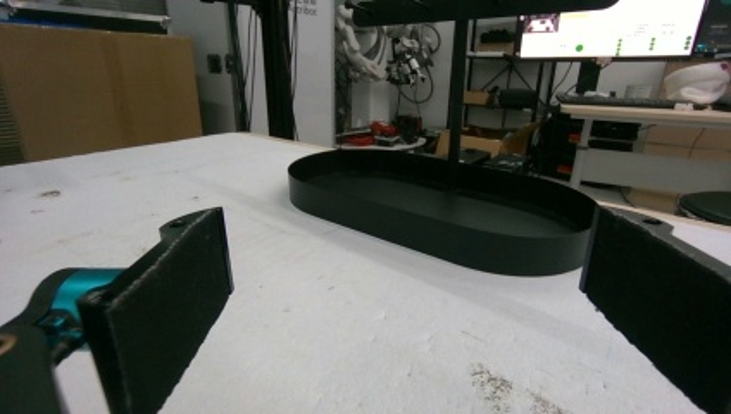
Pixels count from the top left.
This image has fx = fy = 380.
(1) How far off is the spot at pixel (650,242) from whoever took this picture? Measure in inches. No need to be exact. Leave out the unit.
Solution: 3
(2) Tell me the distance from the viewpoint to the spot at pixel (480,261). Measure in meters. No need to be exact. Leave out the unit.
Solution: 0.25
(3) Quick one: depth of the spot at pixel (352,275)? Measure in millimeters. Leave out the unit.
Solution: 250
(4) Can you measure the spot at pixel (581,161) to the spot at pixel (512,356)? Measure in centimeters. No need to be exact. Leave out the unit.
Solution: 172
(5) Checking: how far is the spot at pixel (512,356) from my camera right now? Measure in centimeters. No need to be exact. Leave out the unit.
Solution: 18
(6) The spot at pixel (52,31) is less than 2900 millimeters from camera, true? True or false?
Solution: True
